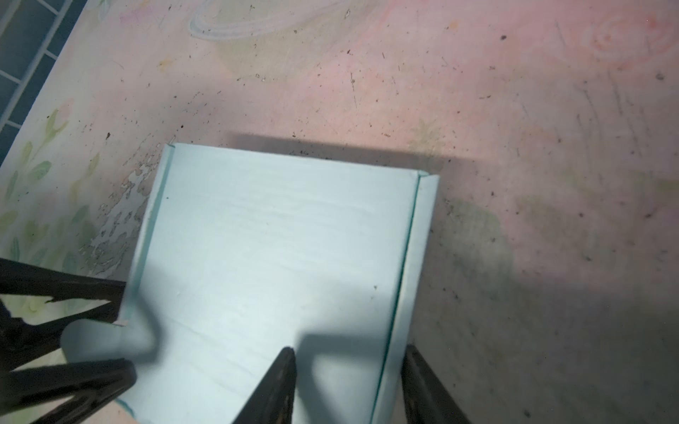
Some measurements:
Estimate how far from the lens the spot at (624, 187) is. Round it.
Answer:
about 11 cm
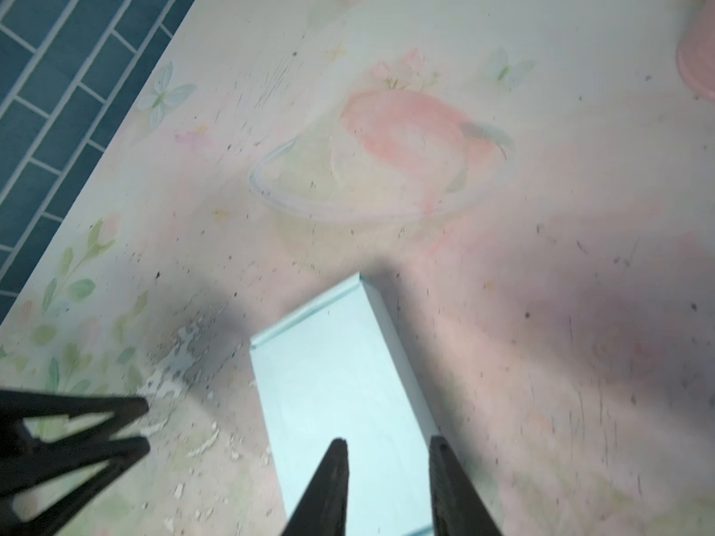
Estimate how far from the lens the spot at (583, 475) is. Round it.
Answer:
about 17 cm
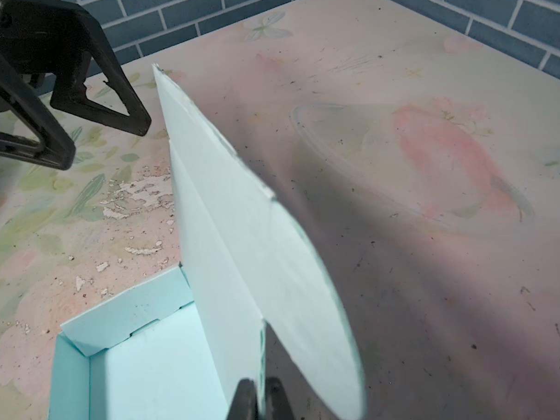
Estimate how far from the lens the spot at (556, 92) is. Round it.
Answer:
about 40 cm
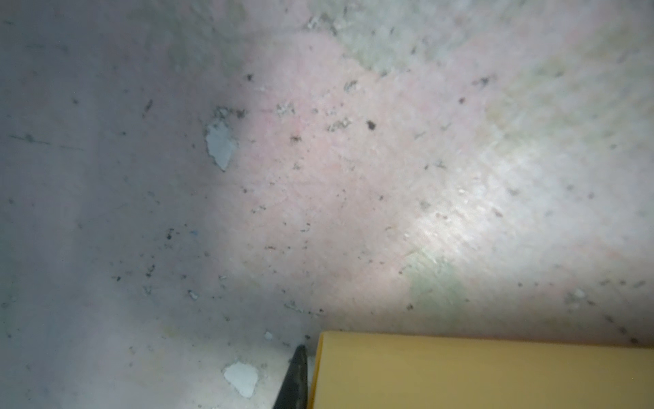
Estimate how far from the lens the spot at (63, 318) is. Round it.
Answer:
about 12 cm
